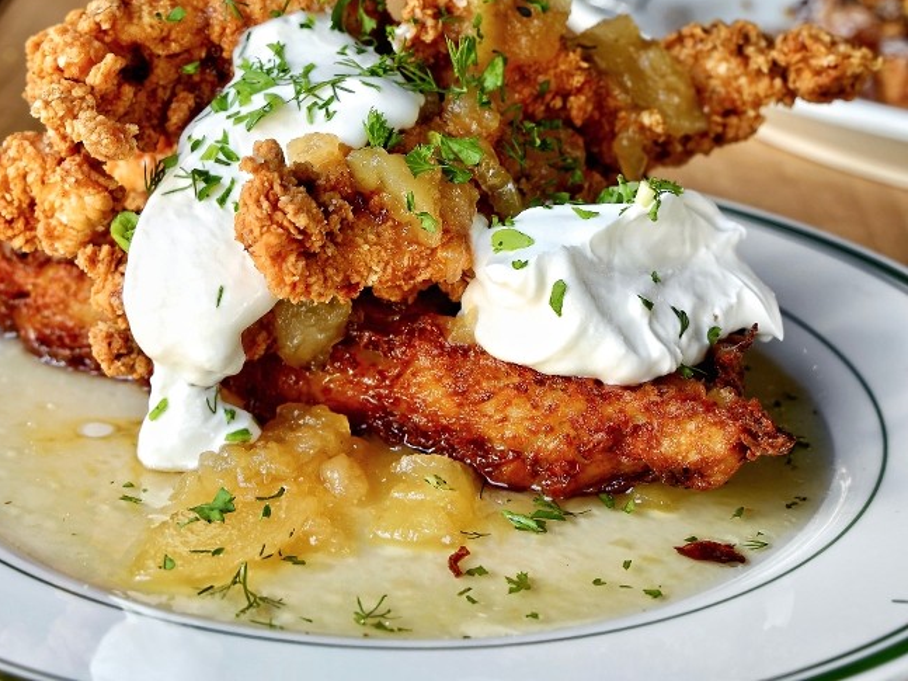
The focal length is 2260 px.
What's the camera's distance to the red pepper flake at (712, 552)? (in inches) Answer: 15.7
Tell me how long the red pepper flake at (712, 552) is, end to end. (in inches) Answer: 0.5
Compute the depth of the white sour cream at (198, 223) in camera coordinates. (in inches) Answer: 16.1
